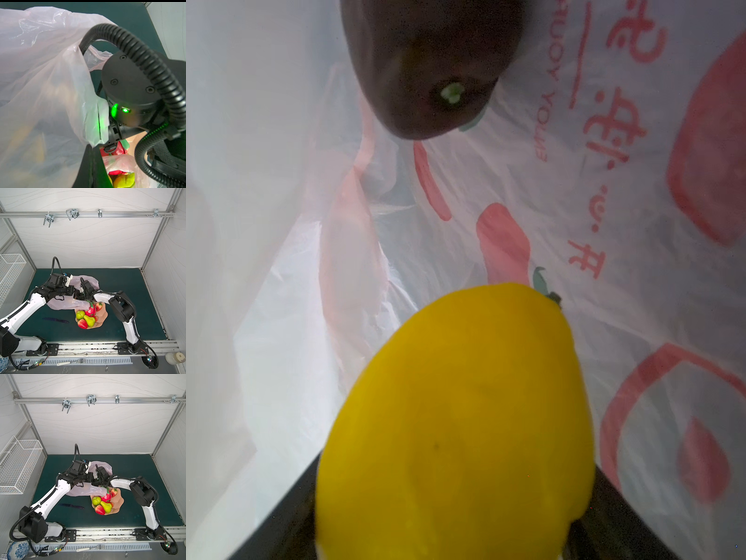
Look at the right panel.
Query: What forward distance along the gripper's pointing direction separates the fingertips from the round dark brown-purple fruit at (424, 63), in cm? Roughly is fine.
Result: Around 4 cm to go.
